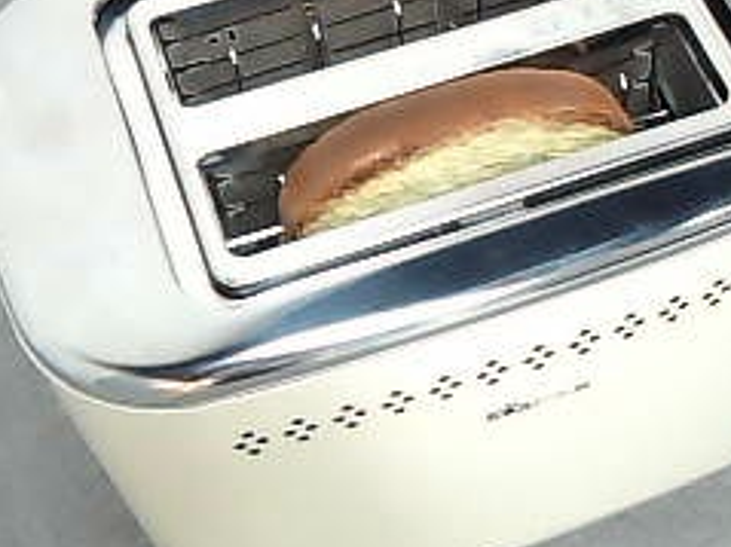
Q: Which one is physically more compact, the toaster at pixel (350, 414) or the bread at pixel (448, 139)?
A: The bread
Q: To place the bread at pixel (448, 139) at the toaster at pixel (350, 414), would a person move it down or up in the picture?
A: Down
